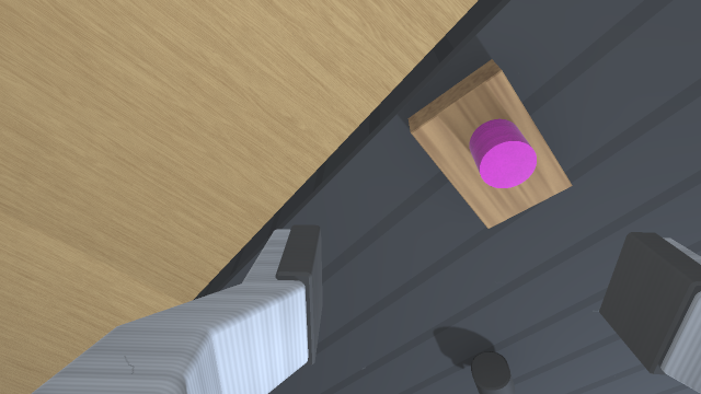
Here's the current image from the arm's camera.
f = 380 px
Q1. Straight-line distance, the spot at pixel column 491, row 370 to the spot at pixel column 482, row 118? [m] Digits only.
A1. 0.19

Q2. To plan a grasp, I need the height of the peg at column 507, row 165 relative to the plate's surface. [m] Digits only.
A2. 0.02

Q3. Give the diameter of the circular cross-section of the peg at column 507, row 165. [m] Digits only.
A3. 0.02

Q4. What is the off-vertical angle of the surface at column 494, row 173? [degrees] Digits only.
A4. 90

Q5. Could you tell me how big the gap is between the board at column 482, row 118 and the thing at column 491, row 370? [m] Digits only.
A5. 0.13

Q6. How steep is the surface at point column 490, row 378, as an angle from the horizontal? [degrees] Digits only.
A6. 90

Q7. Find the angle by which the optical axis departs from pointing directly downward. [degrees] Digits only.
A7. 35

